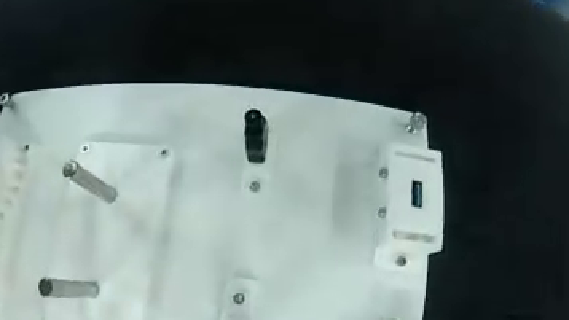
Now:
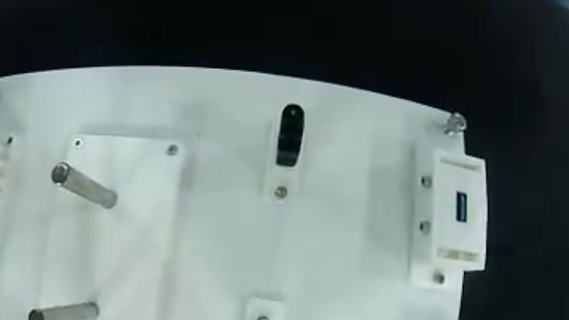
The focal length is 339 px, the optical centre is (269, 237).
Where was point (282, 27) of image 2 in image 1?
[262, 45]
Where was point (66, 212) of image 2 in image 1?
[74, 206]
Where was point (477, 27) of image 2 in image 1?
[448, 33]
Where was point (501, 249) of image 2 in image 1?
[469, 237]
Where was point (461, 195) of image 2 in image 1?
[416, 183]
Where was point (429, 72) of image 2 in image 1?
[397, 77]
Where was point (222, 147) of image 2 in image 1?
[207, 150]
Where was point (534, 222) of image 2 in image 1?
[505, 211]
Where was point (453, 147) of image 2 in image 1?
[415, 142]
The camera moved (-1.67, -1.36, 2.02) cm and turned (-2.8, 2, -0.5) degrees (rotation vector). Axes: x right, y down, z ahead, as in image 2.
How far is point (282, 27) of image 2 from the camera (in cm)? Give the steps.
Match in image 1: (262, 45)
Lens distortion: too large to triangulate
Estimated depth ≈ 15.9 cm
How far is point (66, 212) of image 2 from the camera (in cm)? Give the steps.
Match in image 1: (74, 206)
Lens distortion: too large to triangulate
Estimated depth ≈ 13.7 cm
